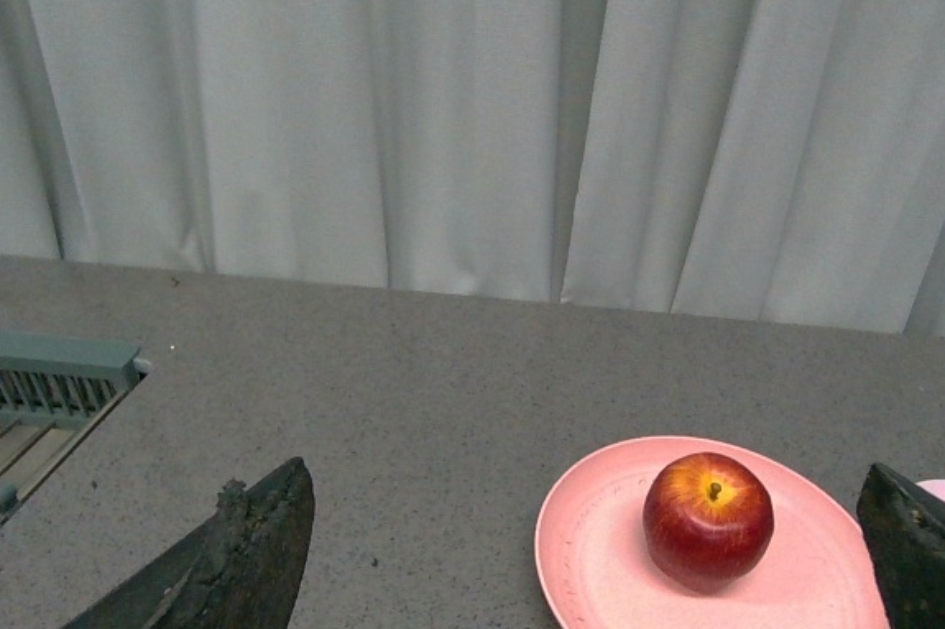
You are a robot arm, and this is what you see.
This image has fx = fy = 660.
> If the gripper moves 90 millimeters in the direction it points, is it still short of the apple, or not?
Yes.
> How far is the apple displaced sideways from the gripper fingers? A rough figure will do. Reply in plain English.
Looks like 104 millimeters to the right.
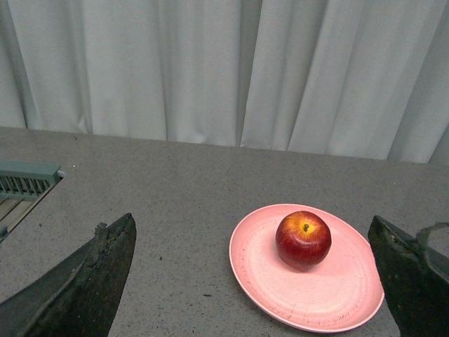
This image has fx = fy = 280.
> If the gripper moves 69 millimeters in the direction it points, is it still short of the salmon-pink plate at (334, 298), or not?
Yes.
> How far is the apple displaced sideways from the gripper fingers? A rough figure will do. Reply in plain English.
Looks like 102 millimeters to the right.
